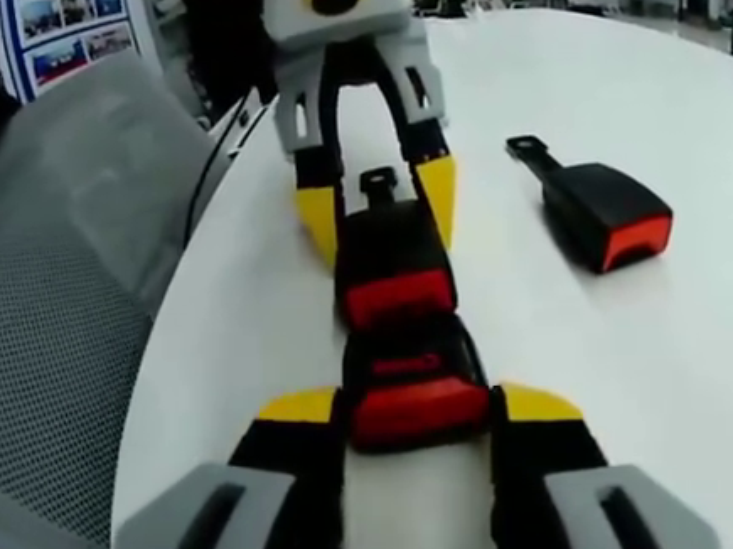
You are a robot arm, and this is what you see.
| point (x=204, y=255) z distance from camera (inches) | 9.5 |
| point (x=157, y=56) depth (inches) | 66.4 |
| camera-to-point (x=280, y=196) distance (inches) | 10.9 |
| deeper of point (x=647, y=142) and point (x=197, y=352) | point (x=647, y=142) |
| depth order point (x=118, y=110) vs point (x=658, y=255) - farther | point (x=118, y=110) |
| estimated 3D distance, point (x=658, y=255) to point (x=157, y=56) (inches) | 100.9 |
